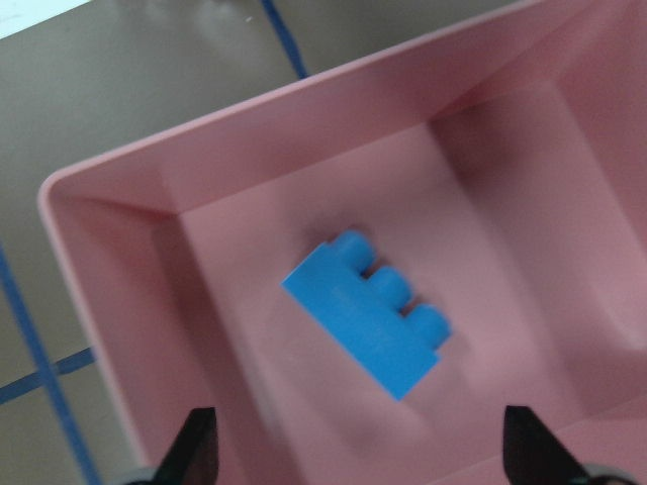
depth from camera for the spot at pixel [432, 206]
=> 0.317m
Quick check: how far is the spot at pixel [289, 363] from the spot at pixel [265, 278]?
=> 0.058m
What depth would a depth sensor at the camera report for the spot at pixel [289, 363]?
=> 0.306m
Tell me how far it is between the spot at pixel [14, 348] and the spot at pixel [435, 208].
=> 0.296m
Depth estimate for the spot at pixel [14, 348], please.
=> 0.311m
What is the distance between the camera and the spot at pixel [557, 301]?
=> 0.309m
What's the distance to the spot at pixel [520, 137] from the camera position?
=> 0.324m
